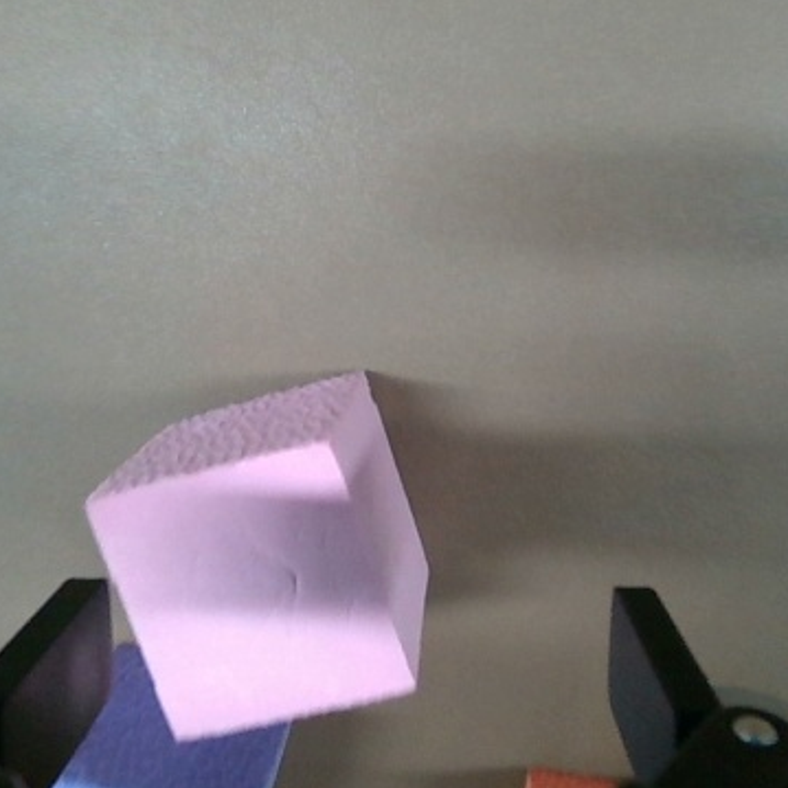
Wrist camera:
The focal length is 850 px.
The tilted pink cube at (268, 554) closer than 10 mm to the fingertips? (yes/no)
no
